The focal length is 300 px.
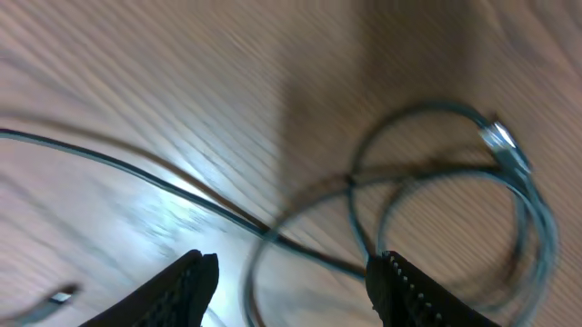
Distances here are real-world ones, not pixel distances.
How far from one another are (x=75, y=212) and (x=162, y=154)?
0.064m

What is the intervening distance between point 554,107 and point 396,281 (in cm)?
17.8

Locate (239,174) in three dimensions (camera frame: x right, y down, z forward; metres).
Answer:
(-0.032, 0.006, 0.176)

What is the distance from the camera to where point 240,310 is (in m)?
0.190

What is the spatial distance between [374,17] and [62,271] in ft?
0.787

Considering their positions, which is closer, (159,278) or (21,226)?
(159,278)

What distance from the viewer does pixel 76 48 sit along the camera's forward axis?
0.524ft

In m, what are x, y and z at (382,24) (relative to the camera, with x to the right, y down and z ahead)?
(0.051, -0.079, 0.167)

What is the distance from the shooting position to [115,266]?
0.181 meters

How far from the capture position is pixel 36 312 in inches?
7.19

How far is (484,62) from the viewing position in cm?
17.4

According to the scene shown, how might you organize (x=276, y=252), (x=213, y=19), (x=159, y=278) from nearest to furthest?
(x=159, y=278), (x=213, y=19), (x=276, y=252)

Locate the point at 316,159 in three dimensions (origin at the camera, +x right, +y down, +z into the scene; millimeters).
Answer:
(13, -3, 177)

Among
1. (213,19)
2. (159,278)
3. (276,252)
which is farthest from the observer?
(276,252)

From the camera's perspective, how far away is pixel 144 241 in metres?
0.179

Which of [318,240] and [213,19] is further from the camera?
[318,240]

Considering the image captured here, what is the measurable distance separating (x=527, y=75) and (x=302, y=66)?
13.7 centimetres

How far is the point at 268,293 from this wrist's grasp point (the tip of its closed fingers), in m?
0.108

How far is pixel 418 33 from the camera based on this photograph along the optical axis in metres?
0.169

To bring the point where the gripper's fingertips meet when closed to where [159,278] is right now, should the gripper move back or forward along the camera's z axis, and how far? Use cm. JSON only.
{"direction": "back", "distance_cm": 2.3}

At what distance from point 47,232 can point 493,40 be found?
28.8 cm

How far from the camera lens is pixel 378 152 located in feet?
0.586

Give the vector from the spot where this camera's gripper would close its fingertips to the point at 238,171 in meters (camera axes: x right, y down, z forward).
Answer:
(-0.032, -0.029, 0.080)

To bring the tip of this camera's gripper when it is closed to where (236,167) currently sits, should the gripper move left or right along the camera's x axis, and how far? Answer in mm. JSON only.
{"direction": "left", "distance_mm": 33}

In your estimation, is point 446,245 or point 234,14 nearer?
point 234,14

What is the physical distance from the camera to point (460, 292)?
0.198 metres

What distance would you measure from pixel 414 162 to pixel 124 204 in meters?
0.177
